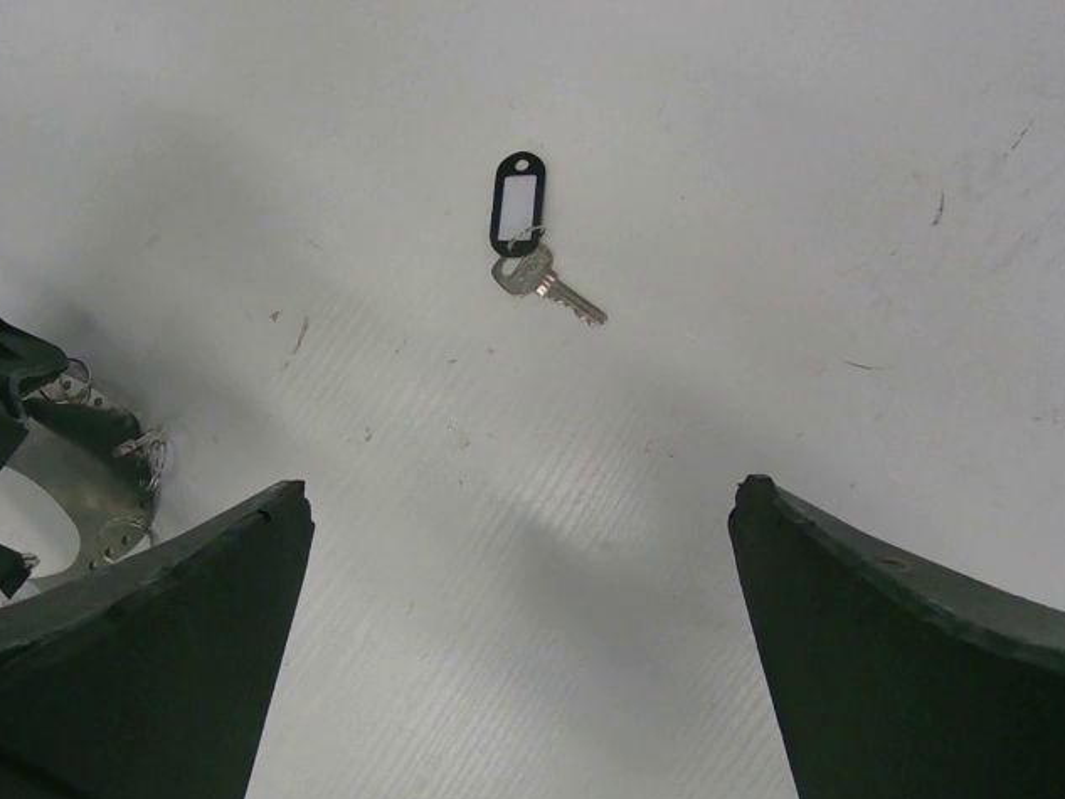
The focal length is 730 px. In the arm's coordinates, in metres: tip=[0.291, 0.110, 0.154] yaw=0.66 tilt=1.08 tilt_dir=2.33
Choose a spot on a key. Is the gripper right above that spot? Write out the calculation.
Key: pixel (532, 278)
Going straight down, the gripper lands at: (591, 520)
Gap right in the image ≈ -0.021 m
Gap up in the image ≈ 0.100 m
Image right, in the arm's axes = (cos(yaw), sin(yaw)) = (cos(0.66), sin(0.66)) = (0.790, 0.613)
Image up, in the arm's axes = (-sin(yaw), cos(yaw)) = (-0.613, 0.790)
Move = gap right × image right + gap up × image up = -0.021 × (0.790, 0.613) + 0.100 × (-0.613, 0.790) = (-0.078, 0.066) m
Goal = tip + move = (0.291, 0.110) + (-0.078, 0.066) = (0.213, 0.176) m
Distance to move = √((-0.078)² + 0.066²) = 0.102 m
Lined up (within 0.02 m)? 0.102 ≥ 0.02, so no
